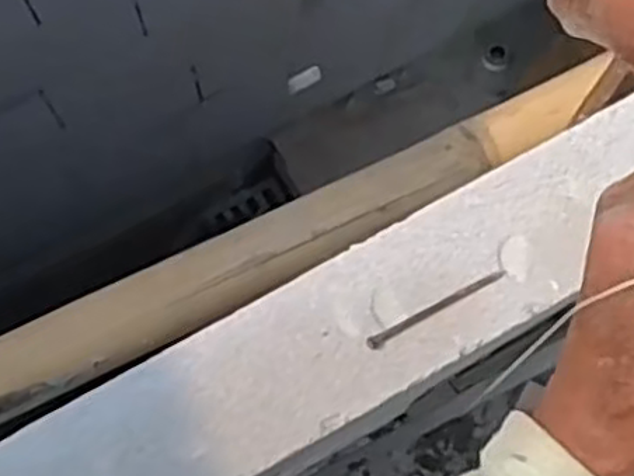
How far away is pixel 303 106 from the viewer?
2.525 meters

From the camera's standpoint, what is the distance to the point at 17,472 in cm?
41.2

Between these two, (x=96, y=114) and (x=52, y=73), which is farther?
(x=96, y=114)

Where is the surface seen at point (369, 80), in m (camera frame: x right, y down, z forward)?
(0.154, -0.462, 2.639)

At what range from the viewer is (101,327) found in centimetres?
75.0

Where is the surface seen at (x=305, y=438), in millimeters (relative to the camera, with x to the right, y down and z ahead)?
(-6, 96, 425)

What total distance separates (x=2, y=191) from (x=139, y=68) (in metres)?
0.466

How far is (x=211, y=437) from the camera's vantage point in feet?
1.397

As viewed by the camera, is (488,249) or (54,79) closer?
(488,249)

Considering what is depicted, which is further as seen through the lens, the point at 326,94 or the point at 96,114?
the point at 326,94

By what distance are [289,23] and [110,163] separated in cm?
54.7

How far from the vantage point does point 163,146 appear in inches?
87.42

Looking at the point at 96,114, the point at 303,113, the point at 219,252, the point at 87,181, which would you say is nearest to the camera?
the point at 219,252

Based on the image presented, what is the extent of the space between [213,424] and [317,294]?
8.1 cm

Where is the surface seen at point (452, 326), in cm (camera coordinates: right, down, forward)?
(6.7, 4.4, 43.9)

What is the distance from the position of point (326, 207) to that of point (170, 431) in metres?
0.375

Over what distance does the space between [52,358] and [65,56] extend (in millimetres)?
1145

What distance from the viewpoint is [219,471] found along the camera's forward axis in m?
0.421

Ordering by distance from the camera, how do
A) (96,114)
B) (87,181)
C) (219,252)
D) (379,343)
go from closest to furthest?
1. (379,343)
2. (219,252)
3. (96,114)
4. (87,181)

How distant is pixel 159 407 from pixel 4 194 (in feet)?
5.944

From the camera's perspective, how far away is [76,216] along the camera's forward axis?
2305 millimetres

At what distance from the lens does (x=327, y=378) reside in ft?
1.415

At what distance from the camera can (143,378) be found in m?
0.434
